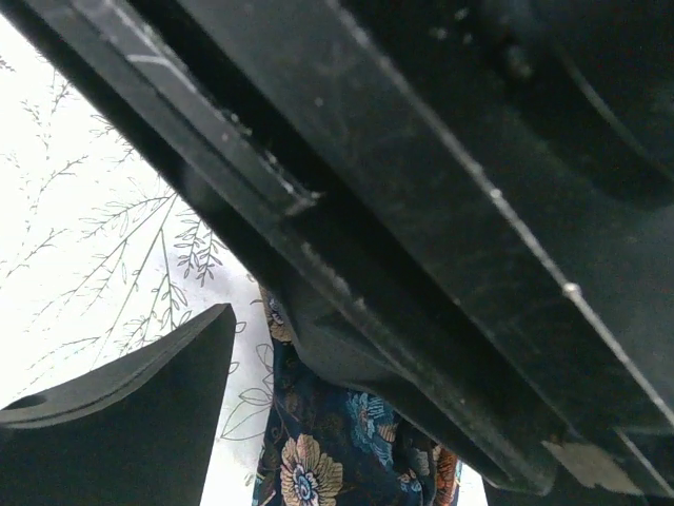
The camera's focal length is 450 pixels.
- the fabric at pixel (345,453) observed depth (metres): 0.120
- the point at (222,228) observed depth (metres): 0.074
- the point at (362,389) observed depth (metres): 0.110
